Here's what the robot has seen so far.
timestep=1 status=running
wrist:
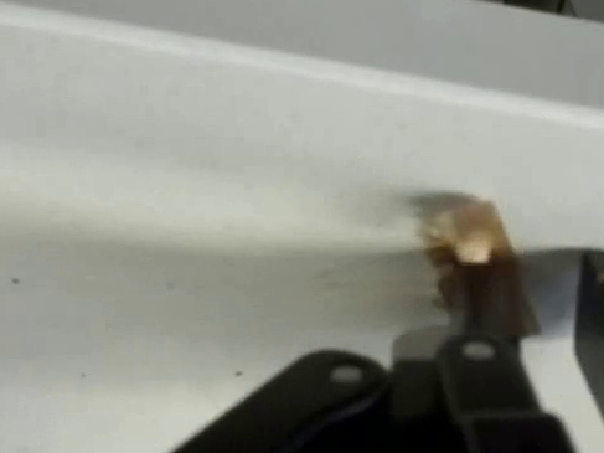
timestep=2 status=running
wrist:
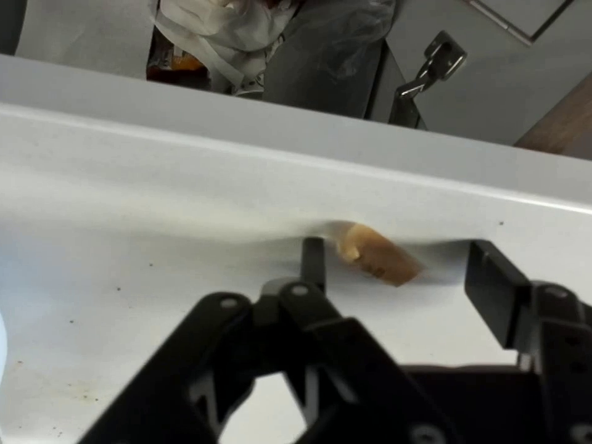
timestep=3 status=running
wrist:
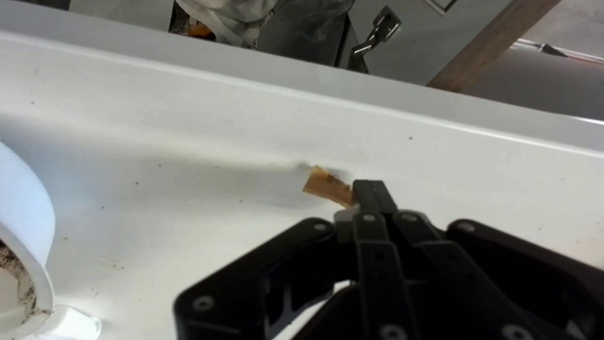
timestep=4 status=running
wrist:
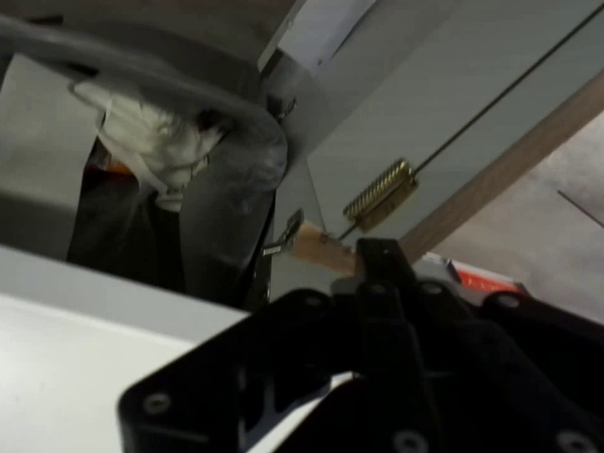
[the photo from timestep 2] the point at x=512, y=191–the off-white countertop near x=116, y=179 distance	0.132 m
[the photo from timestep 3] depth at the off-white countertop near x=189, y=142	0.172 m
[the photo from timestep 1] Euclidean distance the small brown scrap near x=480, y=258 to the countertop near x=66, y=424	0.100 m
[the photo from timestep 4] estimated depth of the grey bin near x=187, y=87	0.496 m
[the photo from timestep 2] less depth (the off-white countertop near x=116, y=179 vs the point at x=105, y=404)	the off-white countertop near x=116, y=179
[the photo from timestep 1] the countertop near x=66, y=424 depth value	0.201 m
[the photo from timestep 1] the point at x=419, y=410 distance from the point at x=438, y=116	0.052 m
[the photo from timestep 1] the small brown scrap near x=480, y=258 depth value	0.158 m
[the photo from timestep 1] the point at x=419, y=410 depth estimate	0.120 m
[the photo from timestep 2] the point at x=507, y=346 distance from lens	0.132 m
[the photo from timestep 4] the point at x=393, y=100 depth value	0.403 m
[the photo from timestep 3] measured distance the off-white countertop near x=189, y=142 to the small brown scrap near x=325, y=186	0.072 m
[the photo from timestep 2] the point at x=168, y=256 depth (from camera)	0.170 m
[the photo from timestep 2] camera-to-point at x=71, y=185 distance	0.153 m
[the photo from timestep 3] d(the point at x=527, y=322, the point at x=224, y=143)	0.140 m
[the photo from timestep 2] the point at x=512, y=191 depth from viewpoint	0.151 m
